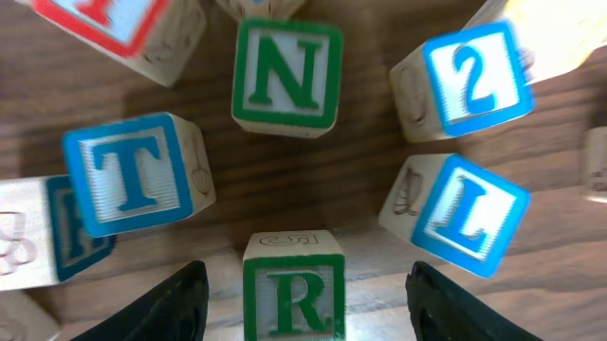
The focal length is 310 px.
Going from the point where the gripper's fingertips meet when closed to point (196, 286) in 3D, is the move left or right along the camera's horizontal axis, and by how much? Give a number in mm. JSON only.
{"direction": "left", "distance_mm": 31}

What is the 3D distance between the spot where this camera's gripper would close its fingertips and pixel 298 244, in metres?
0.011

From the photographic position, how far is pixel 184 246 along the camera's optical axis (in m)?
0.116

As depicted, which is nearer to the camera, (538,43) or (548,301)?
(538,43)

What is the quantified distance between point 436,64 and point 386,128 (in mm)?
34

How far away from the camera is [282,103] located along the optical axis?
0.285 ft

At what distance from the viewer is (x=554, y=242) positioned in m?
0.129

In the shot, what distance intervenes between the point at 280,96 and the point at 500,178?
0.233 ft

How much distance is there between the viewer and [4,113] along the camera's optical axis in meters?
0.109

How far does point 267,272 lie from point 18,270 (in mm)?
67

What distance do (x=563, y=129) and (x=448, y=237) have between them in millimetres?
83

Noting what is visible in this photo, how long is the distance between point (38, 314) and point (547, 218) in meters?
0.200

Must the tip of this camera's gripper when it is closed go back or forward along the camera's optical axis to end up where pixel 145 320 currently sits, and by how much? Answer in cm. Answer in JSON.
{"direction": "back", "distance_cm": 3.1}

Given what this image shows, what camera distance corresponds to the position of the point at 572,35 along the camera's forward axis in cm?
9.4

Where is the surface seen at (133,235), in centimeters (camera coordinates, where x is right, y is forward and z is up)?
(-6.4, 11.4, -2.4)

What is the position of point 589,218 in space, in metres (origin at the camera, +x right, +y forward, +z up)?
(0.121, 0.130, -0.020)

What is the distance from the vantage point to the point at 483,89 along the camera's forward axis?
0.302 ft

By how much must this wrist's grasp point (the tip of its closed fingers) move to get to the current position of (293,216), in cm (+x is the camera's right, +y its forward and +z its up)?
(-0.4, 2.4, 1.6)

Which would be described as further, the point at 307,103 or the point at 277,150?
the point at 277,150

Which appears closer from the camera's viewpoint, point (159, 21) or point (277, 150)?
point (159, 21)

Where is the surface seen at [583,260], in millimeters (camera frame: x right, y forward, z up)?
(119, 131, -38)

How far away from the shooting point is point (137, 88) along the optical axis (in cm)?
11.2

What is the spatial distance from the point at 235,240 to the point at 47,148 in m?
0.075

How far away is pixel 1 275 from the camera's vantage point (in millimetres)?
82

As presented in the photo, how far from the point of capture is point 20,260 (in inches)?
3.22
